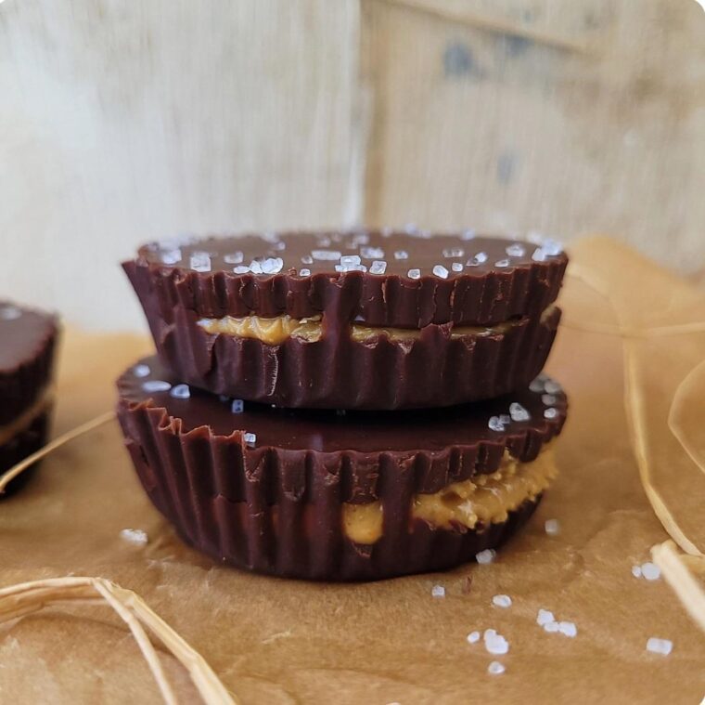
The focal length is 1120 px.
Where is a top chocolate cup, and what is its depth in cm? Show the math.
Pixel: (353, 317)
Opposite edges: (146, 313), (557, 317)
Span in pixels = √((557 − 146)² + (317 − 313)²) = 411 px
True span ≈ 6.0 cm
Depth = focal length × true span / span in pixels = 1120 × 6.0 / 411 = 16.4 cm
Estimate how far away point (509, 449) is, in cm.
16.6
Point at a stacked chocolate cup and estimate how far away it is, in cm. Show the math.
Pixel: (344, 395)
Opposite edges: (118, 410), (559, 387)
Span in pixels = √((559 − 118)² + (410 − 387)²) = 442 px
True span ≈ 6.4 cm
Depth = focal length × true span / span in pixels = 1120 × 6.4 / 442 = 16.2 cm
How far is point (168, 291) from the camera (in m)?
0.168
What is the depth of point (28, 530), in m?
0.183
